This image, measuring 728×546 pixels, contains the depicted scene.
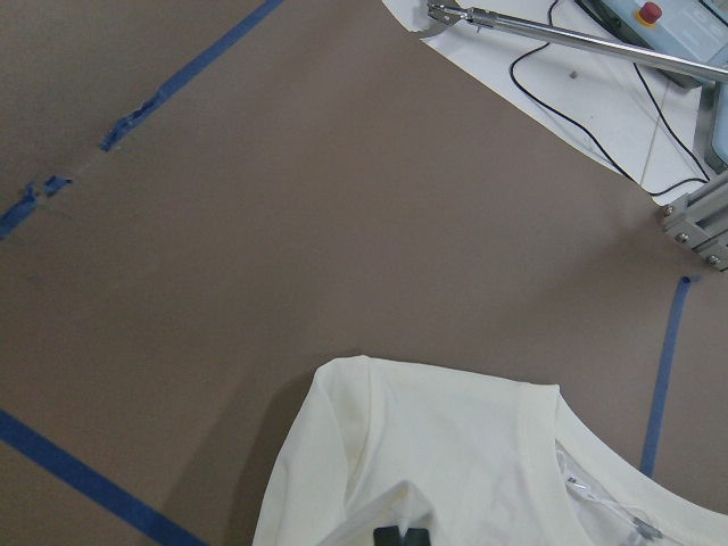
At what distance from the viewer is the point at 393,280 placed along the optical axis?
34.2 cm

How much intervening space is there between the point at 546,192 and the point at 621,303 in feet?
0.338

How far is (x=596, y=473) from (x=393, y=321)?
159 millimetres

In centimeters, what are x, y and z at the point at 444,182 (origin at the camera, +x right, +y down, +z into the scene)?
(5.9, -6.9, 39.3)

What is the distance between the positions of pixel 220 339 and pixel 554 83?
0.569 m

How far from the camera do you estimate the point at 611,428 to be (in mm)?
349

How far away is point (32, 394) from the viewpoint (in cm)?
24.8

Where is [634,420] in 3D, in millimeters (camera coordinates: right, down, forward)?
(183, 98, 358)

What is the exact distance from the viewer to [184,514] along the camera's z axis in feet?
0.810

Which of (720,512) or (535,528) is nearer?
(535,528)

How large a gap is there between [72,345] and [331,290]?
142 mm

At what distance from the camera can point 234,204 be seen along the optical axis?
32.8cm

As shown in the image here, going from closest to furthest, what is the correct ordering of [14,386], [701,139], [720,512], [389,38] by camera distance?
1. [14,386]
2. [720,512]
3. [389,38]
4. [701,139]

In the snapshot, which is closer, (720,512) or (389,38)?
(720,512)

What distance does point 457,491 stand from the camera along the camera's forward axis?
0.295 m

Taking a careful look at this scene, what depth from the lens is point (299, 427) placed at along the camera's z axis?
0.918 feet

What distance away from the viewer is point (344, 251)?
33.9 cm

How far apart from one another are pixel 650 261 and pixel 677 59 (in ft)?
1.371

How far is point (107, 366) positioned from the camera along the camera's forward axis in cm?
26.3

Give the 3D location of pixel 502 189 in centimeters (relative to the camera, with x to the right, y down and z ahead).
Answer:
(10.7, -6.7, 41.0)

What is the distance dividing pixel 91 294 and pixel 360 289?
15.0cm

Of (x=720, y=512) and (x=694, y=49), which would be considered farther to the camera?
(x=694, y=49)

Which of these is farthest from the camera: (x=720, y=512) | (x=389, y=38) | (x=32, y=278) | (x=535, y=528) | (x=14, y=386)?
(x=389, y=38)
